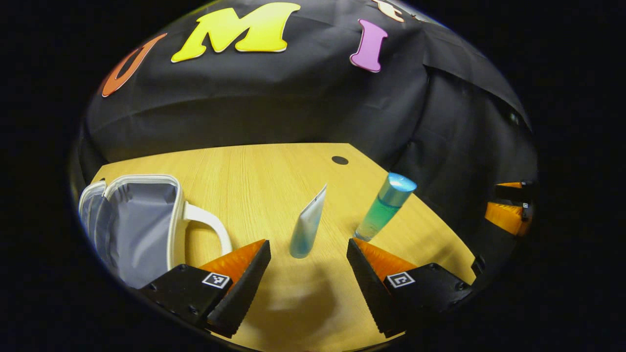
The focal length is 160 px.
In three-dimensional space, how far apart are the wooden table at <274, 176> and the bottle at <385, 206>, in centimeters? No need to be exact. That's roughly 24 centimeters.
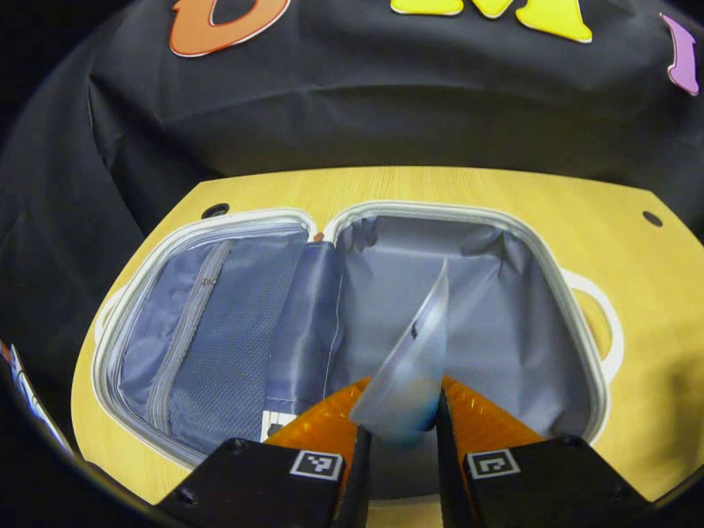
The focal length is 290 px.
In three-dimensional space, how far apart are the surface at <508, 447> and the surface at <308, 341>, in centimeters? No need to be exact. That's roughly 13 centimeters.
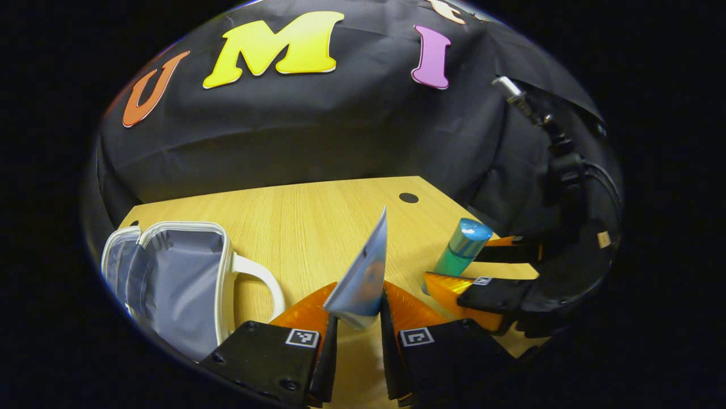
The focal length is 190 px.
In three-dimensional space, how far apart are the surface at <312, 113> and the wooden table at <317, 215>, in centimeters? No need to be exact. That's roughly 26 centimeters.
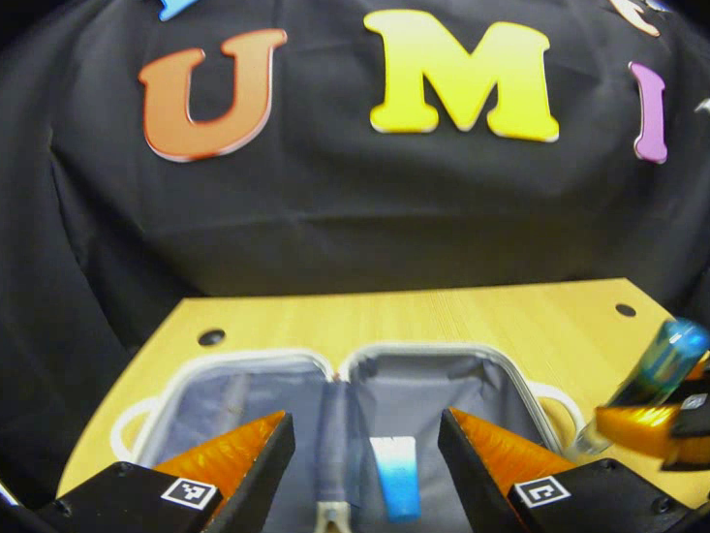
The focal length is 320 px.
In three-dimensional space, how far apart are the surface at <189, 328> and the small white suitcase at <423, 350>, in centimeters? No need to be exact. That's roughly 42 centimeters.
